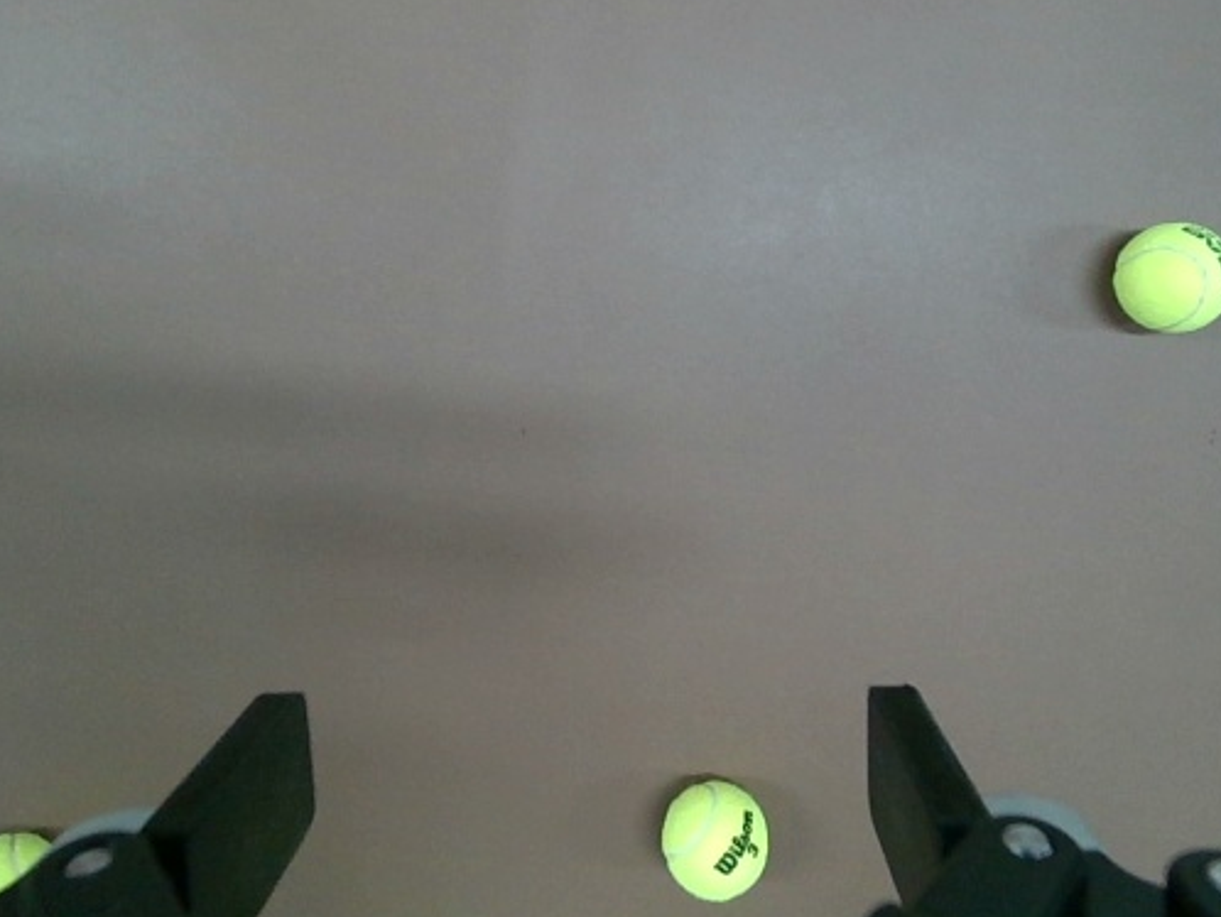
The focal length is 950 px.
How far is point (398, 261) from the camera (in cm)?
60.5
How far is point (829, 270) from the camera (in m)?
0.603
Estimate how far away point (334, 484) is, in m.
0.616
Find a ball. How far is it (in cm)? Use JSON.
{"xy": [714, 825], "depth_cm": 58.0}
